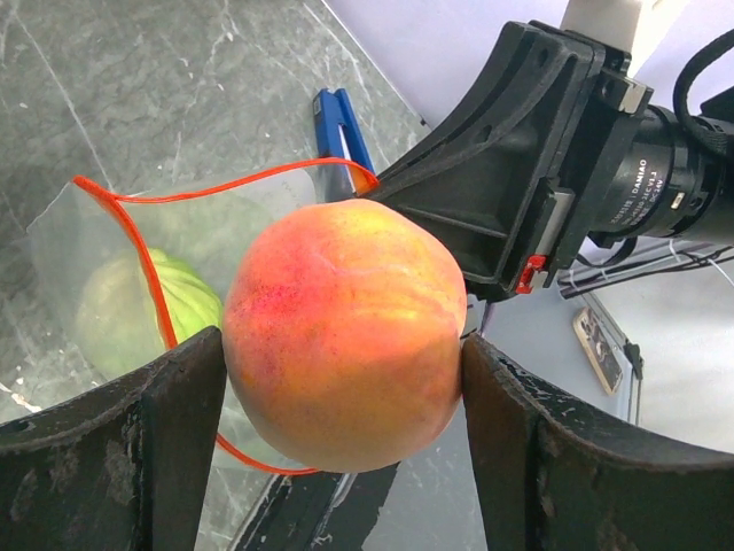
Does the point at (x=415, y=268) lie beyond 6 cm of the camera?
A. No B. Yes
B. Yes
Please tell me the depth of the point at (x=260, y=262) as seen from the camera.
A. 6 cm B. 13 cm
B. 13 cm
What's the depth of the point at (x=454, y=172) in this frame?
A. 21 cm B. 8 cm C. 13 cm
A. 21 cm
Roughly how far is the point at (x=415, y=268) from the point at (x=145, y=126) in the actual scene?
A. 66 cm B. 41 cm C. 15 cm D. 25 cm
B. 41 cm
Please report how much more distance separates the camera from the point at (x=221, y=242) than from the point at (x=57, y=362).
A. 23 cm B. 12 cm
B. 12 cm
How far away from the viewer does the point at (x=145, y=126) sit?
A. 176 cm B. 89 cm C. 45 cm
C. 45 cm
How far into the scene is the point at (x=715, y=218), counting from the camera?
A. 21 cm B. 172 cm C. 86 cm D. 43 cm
A. 21 cm
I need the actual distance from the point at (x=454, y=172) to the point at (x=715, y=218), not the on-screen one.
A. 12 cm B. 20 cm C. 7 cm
A. 12 cm
